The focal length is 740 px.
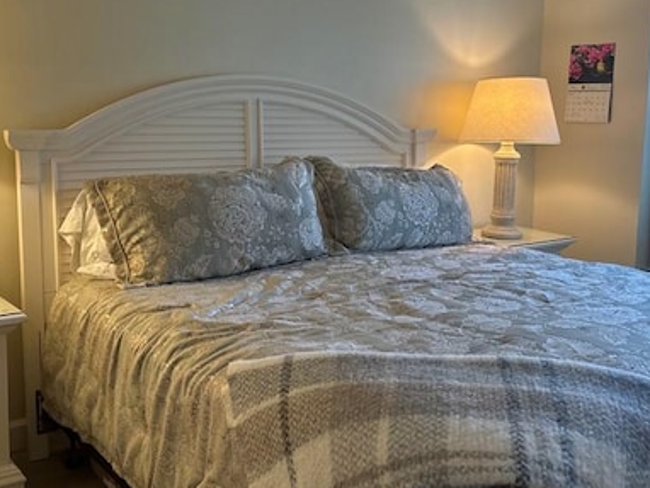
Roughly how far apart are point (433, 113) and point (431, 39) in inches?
14.5

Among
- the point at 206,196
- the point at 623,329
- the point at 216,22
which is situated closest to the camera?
the point at 623,329

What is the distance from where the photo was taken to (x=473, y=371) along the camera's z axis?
139 centimetres

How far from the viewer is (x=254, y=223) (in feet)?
8.34

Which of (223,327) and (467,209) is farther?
(467,209)

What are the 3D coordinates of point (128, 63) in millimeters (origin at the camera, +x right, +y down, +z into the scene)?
(-757, -694, 2762)

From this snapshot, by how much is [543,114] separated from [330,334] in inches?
87.8

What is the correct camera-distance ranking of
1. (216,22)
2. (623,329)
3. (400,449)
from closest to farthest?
(400,449) → (623,329) → (216,22)

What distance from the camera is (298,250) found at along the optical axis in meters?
2.66

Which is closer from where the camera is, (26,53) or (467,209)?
(26,53)

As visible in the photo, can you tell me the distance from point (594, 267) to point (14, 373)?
2.13m

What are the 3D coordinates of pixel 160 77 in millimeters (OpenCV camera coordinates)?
(-650, -660, 2848)

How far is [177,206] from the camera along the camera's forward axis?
2428 mm

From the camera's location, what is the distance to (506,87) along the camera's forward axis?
3.59m

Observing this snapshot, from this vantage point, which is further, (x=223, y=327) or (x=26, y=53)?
(x=26, y=53)

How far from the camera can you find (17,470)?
2289 mm

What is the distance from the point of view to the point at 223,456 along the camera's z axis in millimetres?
1552

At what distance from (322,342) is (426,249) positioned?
1426 mm

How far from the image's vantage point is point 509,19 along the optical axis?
401 centimetres

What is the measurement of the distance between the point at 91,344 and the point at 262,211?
740 millimetres

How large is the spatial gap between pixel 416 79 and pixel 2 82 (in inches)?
78.4

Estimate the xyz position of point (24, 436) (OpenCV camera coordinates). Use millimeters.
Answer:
(-1098, 701, 2673)

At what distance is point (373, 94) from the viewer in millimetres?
3522
